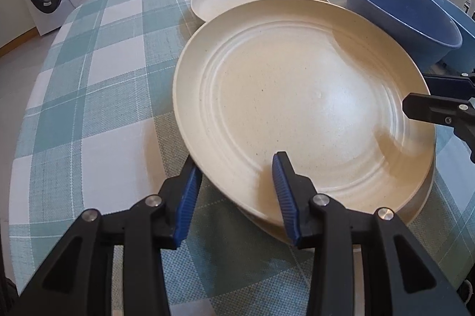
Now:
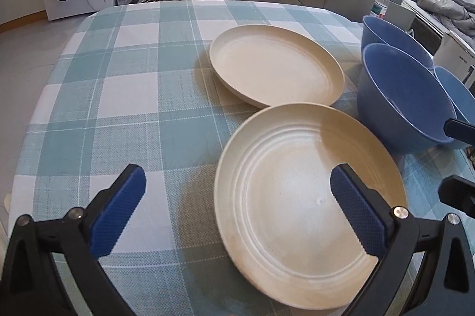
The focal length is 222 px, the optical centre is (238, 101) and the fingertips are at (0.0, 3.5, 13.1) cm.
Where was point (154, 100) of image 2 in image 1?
[141, 57]
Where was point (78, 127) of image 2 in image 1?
[70, 99]
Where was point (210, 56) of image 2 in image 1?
[193, 11]
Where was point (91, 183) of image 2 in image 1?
[83, 146]
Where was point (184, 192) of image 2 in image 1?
[176, 134]
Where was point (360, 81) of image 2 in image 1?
[349, 3]
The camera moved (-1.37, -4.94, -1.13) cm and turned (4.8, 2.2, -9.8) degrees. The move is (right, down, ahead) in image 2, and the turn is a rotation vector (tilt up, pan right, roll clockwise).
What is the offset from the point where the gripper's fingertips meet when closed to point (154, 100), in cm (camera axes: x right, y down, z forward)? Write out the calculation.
Same point in image 1: (141, 57)
Lens distortion: too large to triangulate
Depth ~ 25.0 cm
Right of the camera ~ -10.0 cm
Down from the camera ~ -0.1 cm
From the fingertips = (right, down, depth) - fingertips = (-10.0, -0.1, 25.0) - (0.0, 3.5, 13.1) = (-10.0, -3.6, 11.9) cm
If I closed now, would that point be between the fingertips? no
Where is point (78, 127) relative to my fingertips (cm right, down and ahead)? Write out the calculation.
Same point in image 1: (70, 99)
Lens distortion: too large to triangulate
Depth ~ 20.3 cm
Right of the camera ~ -18.2 cm
Down from the camera ~ 3.1 cm
From the fingertips = (right, down, depth) - fingertips = (-18.2, 3.1, 20.3) - (0.0, 3.5, 13.1) = (-18.2, -0.4, 7.2) cm
If I closed now, would that point be between the fingertips? no
